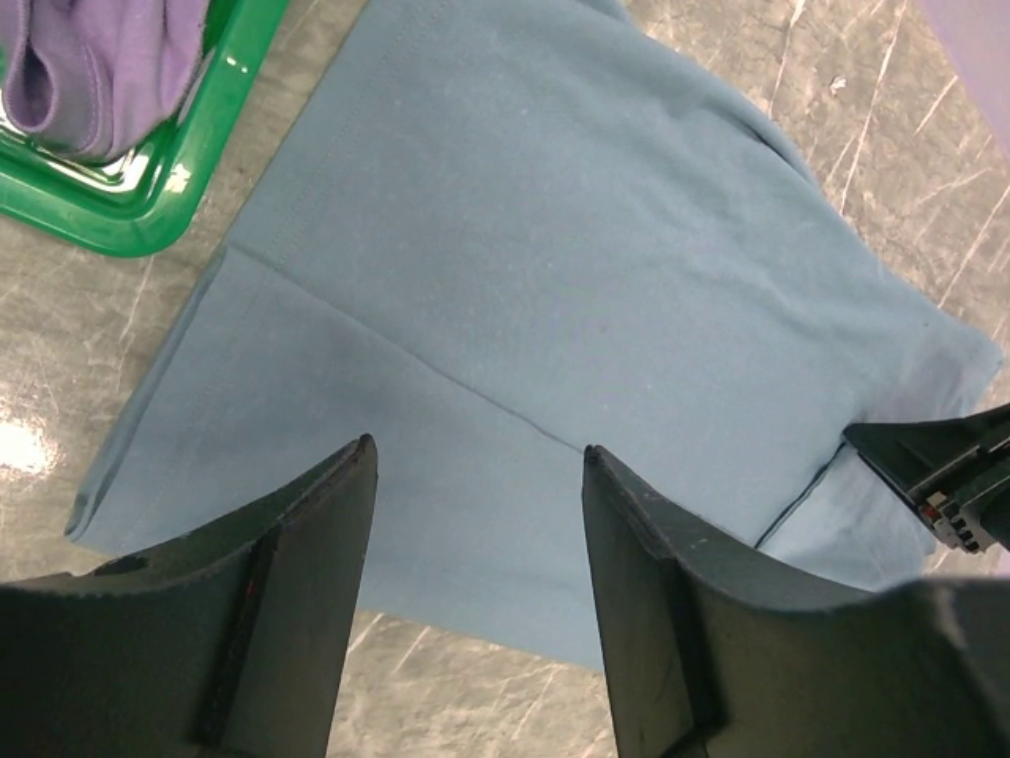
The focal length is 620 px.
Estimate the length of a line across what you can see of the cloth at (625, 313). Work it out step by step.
True size ~ 34.0 cm
Opposite edges: (442, 626), (749, 102)
Size in pixels = sqrt((749 - 442)**2 + (626 - 102)**2) = 607 px
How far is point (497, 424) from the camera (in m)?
0.318
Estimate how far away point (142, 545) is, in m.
0.242
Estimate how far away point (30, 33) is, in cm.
17.5
